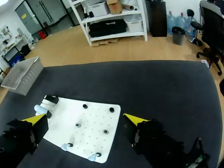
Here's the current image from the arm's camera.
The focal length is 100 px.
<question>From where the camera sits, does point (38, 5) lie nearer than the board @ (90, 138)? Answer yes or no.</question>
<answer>no</answer>
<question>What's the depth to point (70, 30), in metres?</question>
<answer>3.100 metres</answer>
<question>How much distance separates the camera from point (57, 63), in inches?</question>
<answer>74.5 inches</answer>
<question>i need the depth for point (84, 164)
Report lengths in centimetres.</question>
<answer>19.3 centimetres</answer>
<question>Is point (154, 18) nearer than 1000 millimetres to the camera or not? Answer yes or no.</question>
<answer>no</answer>
